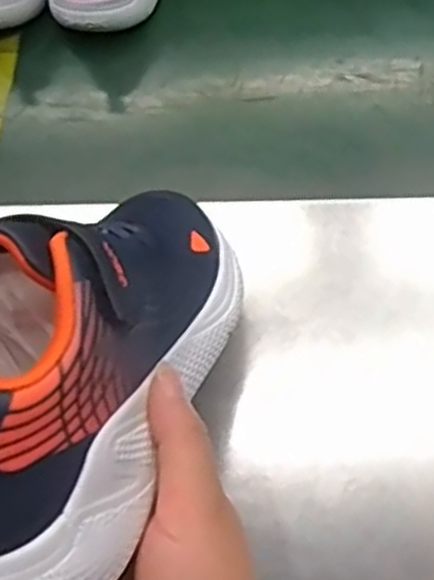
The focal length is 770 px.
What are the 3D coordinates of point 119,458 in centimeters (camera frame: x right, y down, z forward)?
(-3.1, 5.4, 27.6)

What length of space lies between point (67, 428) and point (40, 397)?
14 mm

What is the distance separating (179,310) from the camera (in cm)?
33.2

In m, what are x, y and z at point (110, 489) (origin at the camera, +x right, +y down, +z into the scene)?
(-0.033, 0.063, 0.271)

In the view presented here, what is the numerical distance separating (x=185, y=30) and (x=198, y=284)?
0.268 m

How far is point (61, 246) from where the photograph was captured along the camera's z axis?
0.281 meters

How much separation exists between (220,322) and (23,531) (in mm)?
126

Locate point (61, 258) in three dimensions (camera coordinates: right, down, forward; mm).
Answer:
(-53, -12, 278)

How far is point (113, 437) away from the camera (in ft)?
0.903

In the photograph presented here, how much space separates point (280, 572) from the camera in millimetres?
363

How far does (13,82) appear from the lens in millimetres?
534

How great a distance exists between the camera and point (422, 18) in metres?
0.513

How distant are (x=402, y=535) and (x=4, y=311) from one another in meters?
0.203

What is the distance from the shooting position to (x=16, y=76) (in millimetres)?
536

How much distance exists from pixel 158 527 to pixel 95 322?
7.0 cm

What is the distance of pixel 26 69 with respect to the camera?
0.541 meters

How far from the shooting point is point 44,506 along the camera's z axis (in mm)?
256
